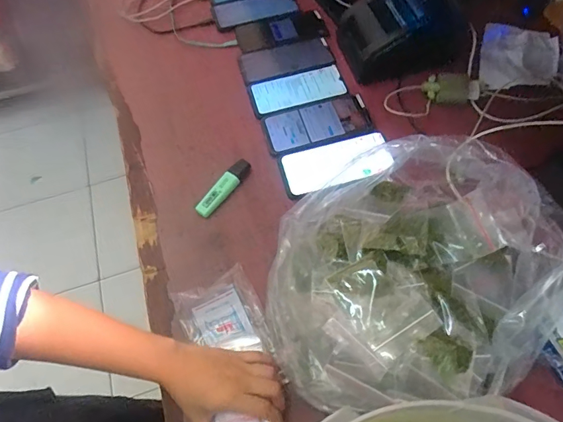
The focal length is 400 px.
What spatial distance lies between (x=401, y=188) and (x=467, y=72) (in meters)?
0.296

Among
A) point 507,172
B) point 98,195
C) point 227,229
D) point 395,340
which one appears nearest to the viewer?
point 395,340

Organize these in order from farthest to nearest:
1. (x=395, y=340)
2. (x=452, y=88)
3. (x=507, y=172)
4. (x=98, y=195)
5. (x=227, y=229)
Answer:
(x=98, y=195)
(x=452, y=88)
(x=227, y=229)
(x=507, y=172)
(x=395, y=340)

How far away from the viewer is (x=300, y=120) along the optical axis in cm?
63.7

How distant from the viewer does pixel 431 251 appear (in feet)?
1.383

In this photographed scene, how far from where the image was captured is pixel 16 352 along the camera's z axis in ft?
1.183

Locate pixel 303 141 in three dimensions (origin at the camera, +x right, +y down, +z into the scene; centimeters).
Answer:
(3.4, -10.9, 62.2)

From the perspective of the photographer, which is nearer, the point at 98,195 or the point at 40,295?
the point at 40,295

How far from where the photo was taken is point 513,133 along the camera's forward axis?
0.559 meters

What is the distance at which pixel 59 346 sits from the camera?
378 mm

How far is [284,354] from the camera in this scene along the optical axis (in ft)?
1.527

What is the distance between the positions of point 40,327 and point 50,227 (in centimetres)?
138.6

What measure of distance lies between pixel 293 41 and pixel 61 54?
1.242 meters

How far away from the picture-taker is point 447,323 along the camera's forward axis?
395mm

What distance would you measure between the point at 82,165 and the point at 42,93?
1.118 feet

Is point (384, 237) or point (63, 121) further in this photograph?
point (63, 121)

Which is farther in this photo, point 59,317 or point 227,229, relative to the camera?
point 227,229

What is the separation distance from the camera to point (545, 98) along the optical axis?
0.615 metres

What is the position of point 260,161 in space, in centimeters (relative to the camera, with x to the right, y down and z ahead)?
(-3.2, -7.8, 61.8)

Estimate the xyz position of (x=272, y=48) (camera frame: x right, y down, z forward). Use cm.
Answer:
(-1.6, -29.4, 71.8)

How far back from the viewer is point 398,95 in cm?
65.0

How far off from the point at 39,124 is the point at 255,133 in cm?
134.9

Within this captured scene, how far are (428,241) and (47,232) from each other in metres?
1.583
